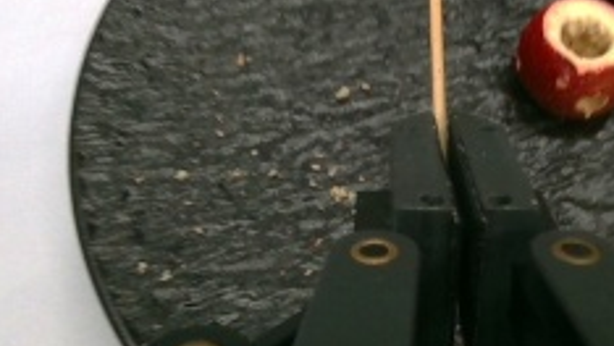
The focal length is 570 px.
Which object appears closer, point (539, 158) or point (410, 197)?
point (410, 197)

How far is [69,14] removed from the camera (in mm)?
186

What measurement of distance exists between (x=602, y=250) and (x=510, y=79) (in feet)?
0.305

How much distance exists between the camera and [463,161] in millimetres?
88

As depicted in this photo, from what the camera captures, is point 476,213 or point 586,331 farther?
point 476,213

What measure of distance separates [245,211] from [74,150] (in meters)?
0.040

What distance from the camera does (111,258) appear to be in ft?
0.410

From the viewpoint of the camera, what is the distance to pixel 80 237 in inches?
4.97

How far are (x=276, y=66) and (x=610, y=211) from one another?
0.307 feet

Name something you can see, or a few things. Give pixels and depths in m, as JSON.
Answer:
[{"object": "dark round plate", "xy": [221, 140], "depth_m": 0.144}]

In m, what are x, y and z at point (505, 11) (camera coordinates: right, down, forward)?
(0.059, -0.048, 0.160)

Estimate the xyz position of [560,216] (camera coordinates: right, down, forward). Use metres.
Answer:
(0.062, 0.011, 0.133)

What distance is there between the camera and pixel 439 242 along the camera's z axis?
0.078 meters

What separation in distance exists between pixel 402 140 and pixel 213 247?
0.054 m

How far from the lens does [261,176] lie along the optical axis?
141 millimetres

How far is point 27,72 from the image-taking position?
0.581ft

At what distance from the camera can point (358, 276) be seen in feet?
0.221

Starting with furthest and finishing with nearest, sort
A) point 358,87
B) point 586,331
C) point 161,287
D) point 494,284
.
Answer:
point 358,87
point 161,287
point 494,284
point 586,331
